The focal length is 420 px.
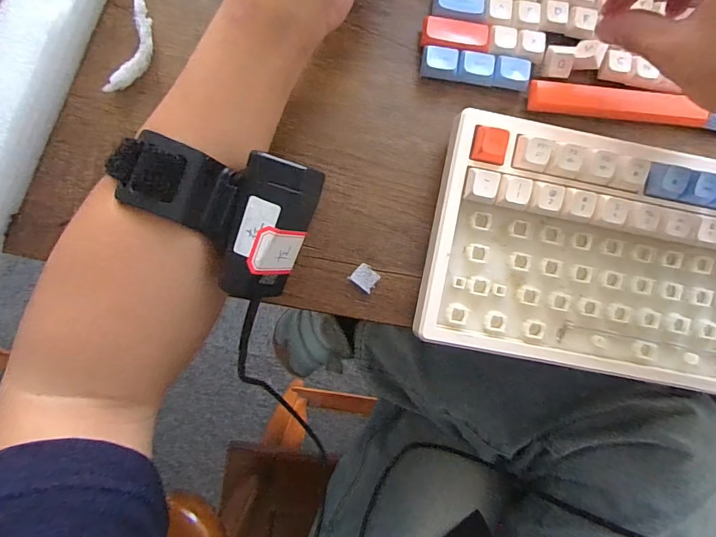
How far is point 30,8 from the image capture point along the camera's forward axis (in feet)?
0.758

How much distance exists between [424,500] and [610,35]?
42.8 cm

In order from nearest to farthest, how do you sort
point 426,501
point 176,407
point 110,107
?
point 110,107
point 426,501
point 176,407

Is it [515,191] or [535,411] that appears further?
[535,411]

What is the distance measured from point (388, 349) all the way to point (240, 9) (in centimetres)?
39.7

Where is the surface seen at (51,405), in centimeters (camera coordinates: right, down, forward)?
(-13.8, 6.2, 19.1)

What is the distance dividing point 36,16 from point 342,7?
165 millimetres

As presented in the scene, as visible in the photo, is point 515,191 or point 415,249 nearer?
point 515,191

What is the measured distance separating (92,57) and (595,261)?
1.081 ft

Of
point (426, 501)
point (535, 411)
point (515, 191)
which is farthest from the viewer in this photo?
point (426, 501)

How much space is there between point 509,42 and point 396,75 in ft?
0.234

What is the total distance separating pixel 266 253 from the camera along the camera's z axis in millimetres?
199

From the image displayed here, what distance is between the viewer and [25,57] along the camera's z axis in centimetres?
23.0

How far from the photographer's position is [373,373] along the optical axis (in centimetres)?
52.5

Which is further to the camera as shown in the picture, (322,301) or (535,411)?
(535,411)

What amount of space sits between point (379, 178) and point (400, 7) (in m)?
0.110

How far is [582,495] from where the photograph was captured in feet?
1.206

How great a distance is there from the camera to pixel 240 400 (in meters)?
1.018

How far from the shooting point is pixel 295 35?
212 millimetres

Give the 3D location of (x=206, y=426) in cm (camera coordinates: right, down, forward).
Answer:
(-36.0, 37.4, 99.2)

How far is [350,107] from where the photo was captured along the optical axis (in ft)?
0.881

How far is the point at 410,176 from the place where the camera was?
10.54 inches

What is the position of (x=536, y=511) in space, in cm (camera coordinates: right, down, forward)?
(17.5, 23.8, 40.1)
